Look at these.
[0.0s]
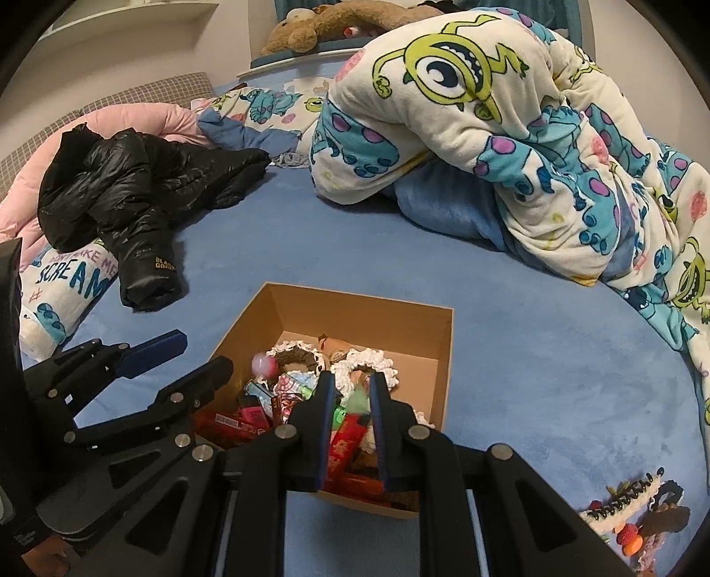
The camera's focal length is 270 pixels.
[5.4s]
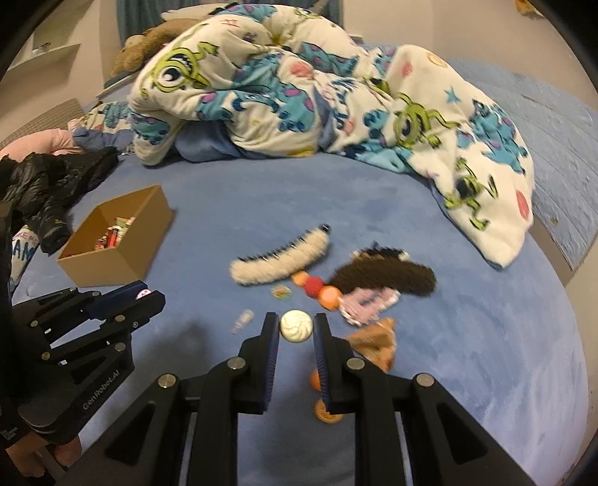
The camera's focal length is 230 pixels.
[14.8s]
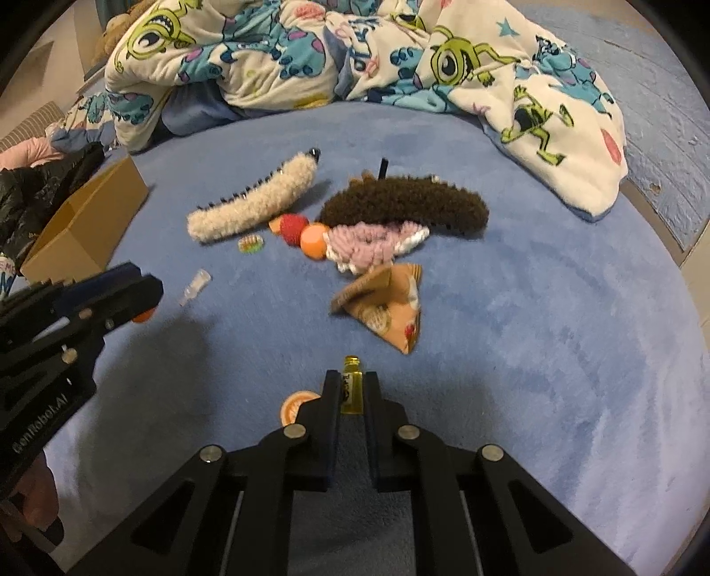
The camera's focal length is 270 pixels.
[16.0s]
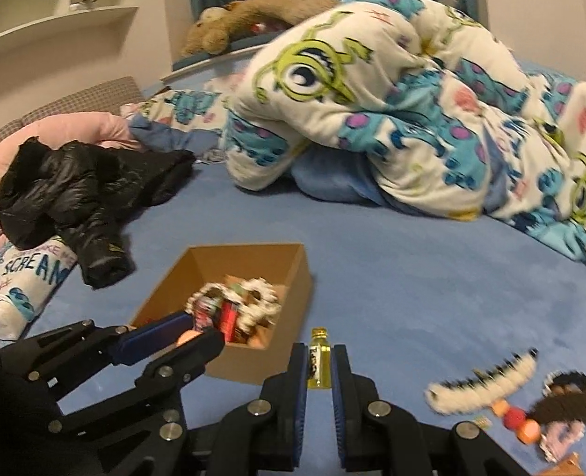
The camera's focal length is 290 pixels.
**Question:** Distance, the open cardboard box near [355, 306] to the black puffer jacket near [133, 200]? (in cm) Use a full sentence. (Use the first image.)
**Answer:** The estimated distance from the black puffer jacket near [133, 200] to the open cardboard box near [355, 306] is 50.7 cm.

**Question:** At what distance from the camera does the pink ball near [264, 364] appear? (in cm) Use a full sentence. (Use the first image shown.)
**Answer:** Along the camera's viewing axis, the pink ball near [264, 364] is 27.0 cm out.

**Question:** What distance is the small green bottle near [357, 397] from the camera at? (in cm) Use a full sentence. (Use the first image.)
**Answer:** The image puts the small green bottle near [357, 397] at a depth of 21.5 cm.

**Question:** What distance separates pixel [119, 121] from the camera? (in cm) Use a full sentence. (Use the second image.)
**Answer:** In camera coordinates, pixel [119, 121] has a depth of 85.7 cm.

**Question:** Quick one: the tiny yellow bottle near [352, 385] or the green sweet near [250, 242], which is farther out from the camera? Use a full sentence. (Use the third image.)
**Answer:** Given the green sweet near [250, 242] and the tiny yellow bottle near [352, 385], the farther one from the lens is the green sweet.

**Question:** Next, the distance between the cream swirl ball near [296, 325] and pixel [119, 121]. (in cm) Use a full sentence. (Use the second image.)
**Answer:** Going straight from the cream swirl ball near [296, 325] to pixel [119, 121] covers 150.7 cm.

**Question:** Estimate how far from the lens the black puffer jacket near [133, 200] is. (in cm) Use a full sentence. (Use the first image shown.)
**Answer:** From the look of it, the black puffer jacket near [133, 200] is 39.1 cm from the camera.

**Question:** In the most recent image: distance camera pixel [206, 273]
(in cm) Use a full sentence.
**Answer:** Along the camera's viewing axis, pixel [206, 273] is 47.4 cm out.

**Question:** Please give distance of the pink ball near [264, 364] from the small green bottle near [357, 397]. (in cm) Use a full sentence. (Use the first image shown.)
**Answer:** The direct distance between the pink ball near [264, 364] and the small green bottle near [357, 397] works out to 11.1 cm.

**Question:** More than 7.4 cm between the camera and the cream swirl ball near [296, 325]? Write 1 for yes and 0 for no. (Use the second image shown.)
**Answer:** 1

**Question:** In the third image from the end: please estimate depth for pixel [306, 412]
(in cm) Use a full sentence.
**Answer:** From the lens, pixel [306, 412] is about 17.4 cm away.

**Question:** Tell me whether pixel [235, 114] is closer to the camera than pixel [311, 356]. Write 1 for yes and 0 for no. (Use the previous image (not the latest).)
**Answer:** 0

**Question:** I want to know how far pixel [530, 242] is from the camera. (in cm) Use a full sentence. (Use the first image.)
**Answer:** The camera sees pixel [530, 242] at a depth of 37.2 cm.

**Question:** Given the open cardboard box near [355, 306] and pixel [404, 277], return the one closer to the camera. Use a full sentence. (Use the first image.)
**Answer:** Of the open cardboard box near [355, 306] and pixel [404, 277], nearest the camera position is the open cardboard box near [355, 306].

